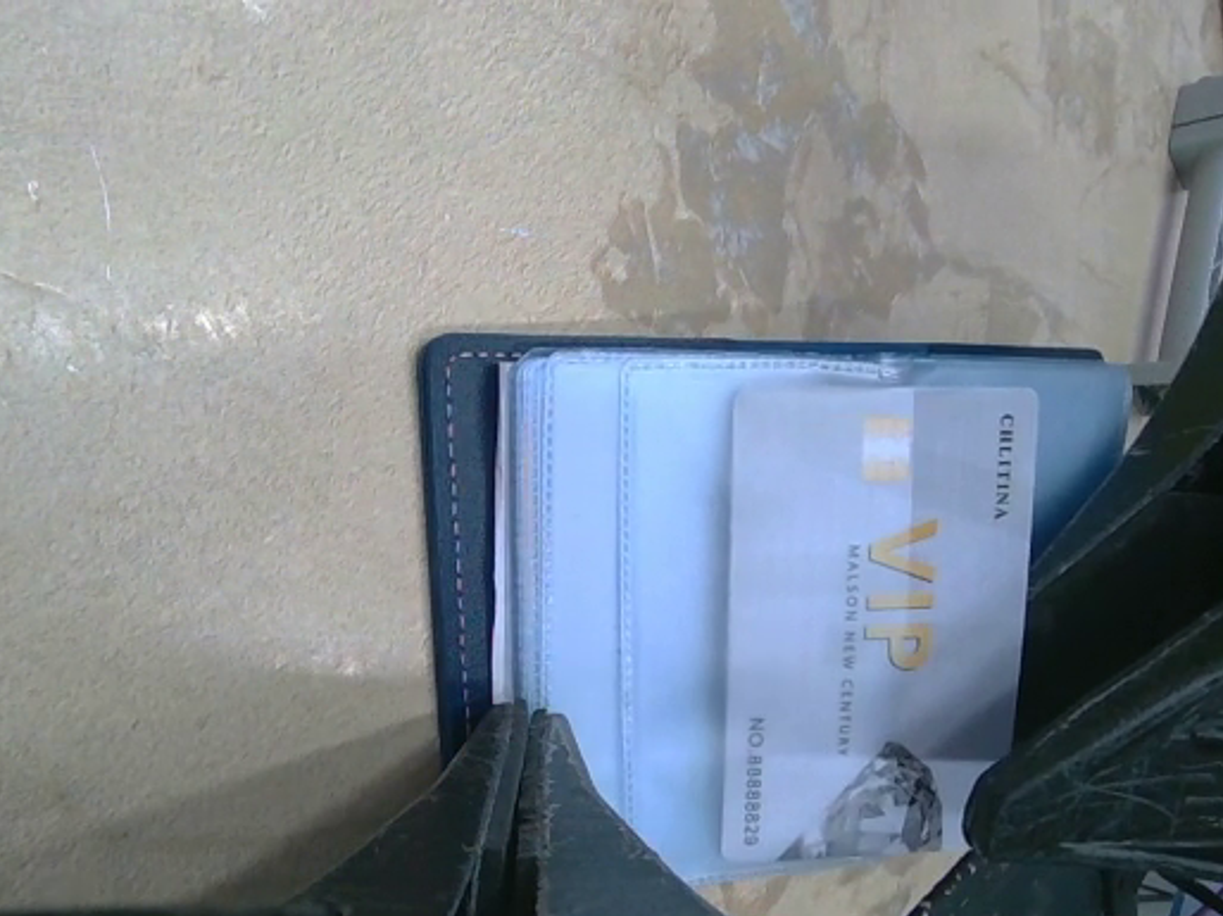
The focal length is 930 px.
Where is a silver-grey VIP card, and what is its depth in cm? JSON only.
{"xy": [881, 500], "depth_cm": 15.9}
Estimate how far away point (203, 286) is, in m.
0.11
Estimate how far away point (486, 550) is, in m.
0.14
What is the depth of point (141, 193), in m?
0.11
